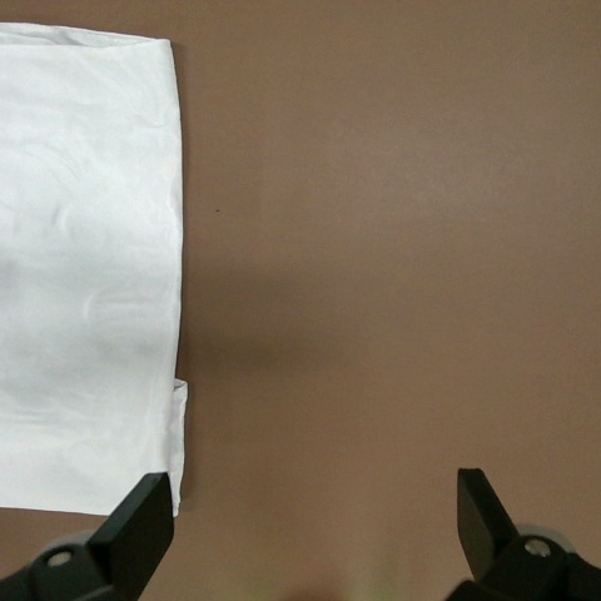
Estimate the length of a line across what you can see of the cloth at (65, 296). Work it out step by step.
Physical size ≈ 60.6 cm
Edge pixels: (65, 28), (65, 510)
Size in pixels = 510 - 28 = 482 px
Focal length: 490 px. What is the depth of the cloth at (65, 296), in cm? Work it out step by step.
Distance = focal length * physical size / size in pixels = 490 * 60.6 / 482 = 61.6 cm
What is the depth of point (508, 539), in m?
0.113
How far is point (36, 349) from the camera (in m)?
0.614
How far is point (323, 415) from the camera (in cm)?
65.0
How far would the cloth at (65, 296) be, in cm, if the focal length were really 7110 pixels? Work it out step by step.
Distance = focal length * physical size / size in pixels = 7110 * 60.6 / 482 = 893.9 cm
